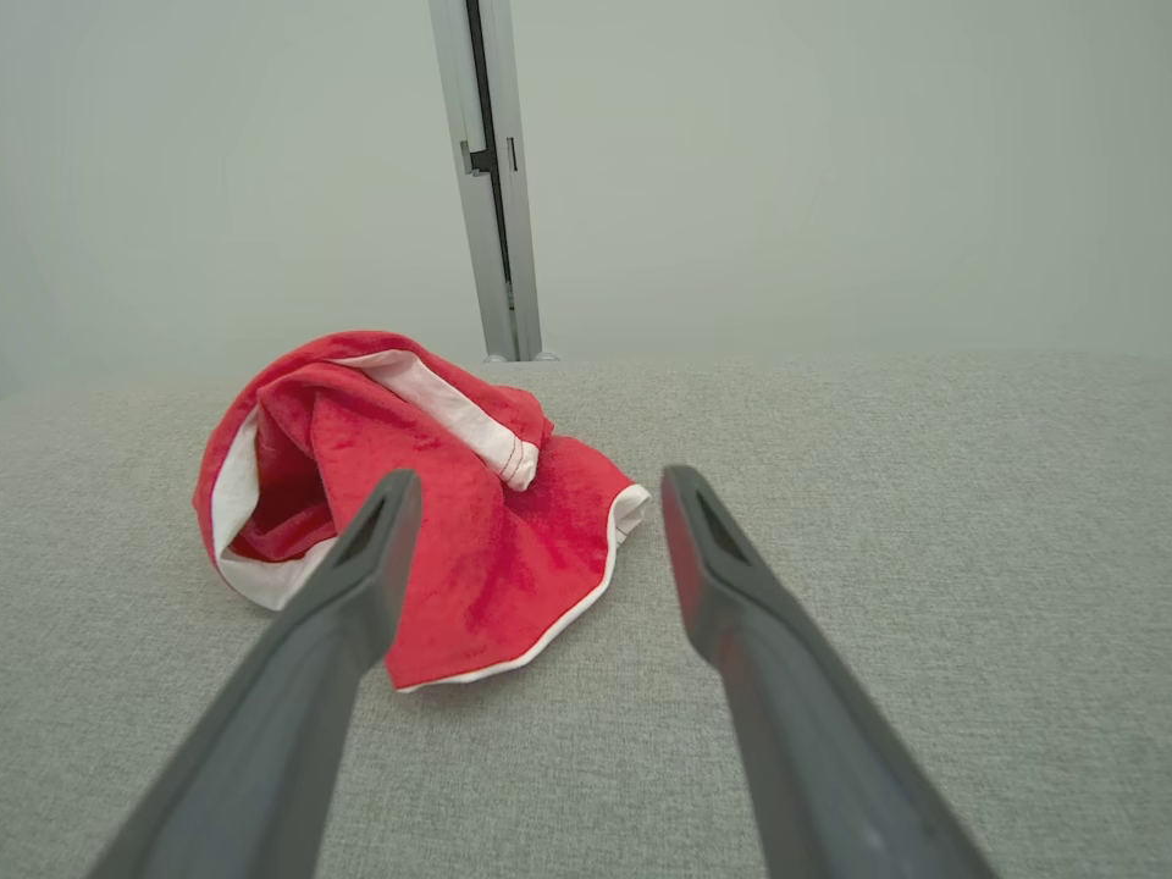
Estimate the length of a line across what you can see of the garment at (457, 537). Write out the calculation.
True size: about 16.4 cm
Edges: (234, 402), (581, 612)
Apparent size = sqrt((581 - 234)^2 + (612 - 402)^2) = 406 px
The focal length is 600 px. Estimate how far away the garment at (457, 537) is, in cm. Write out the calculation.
Distance from the camera = focal length * true size / apparent size = 600 * 16.4 / 406 = 24.2 cm
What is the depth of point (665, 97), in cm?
61.5
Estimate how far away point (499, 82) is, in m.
0.636
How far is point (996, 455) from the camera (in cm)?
31.1
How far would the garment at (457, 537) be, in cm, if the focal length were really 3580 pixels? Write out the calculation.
Distance from the camera = focal length * true size / apparent size = 3580 * 16.4 / 406 = 144.6 cm
